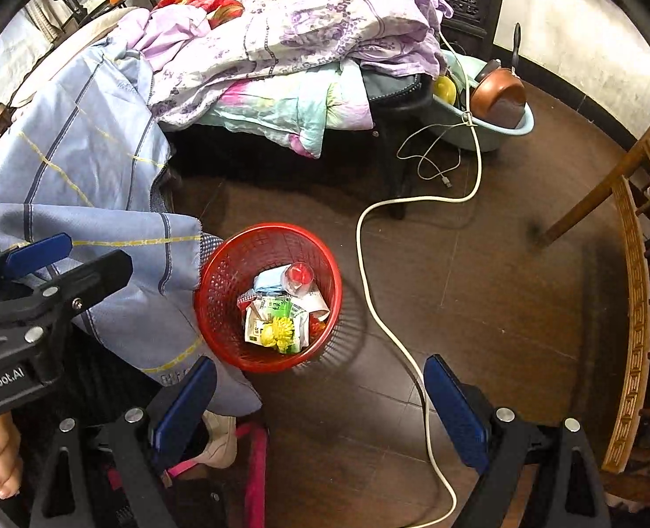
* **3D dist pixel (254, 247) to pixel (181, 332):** 198 mm
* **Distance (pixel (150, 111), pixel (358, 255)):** 518 mm
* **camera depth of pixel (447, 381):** 85 mm
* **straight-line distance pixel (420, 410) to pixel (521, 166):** 710 mm
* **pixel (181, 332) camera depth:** 253 mm
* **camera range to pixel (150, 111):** 380 mm
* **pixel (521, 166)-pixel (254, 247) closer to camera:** pixel (254, 247)
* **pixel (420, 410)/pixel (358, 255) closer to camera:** pixel (420, 410)
